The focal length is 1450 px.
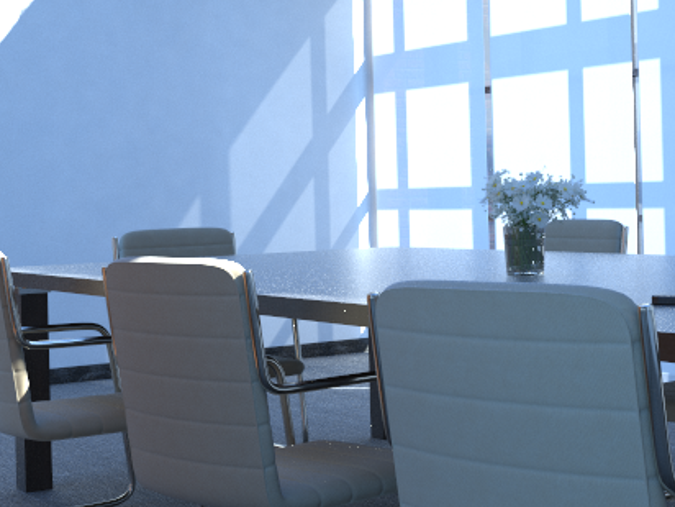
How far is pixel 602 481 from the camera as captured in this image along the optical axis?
2.03 metres

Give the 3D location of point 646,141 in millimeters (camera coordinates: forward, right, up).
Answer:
(7290, 1575, 567)

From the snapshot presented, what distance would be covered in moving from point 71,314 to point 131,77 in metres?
1.43

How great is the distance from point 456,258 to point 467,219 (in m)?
3.50

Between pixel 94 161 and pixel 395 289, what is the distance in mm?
6586

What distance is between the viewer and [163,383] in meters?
3.38

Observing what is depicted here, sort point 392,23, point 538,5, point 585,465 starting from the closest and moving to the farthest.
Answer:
point 585,465
point 538,5
point 392,23

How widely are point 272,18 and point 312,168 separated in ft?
3.22

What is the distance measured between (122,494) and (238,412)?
7.35 feet

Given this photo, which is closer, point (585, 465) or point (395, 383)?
point (585, 465)

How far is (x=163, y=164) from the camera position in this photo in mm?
8861

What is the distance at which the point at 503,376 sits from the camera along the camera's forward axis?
2.11 m

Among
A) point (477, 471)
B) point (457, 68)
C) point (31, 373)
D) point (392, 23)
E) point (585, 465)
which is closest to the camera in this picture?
point (585, 465)

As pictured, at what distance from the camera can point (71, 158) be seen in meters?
8.57

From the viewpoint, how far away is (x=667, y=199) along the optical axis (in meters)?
7.18

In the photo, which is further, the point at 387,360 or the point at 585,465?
the point at 387,360

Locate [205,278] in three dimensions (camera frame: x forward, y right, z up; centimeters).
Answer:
(321, -28, -5)

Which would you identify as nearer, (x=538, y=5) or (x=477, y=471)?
(x=477, y=471)

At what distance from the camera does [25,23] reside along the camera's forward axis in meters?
8.41

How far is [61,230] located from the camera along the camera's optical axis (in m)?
8.55

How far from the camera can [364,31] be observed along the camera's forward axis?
377 inches

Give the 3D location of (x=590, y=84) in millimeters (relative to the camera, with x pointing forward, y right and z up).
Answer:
(7639, 1350, 900)

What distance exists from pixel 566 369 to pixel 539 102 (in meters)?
6.13
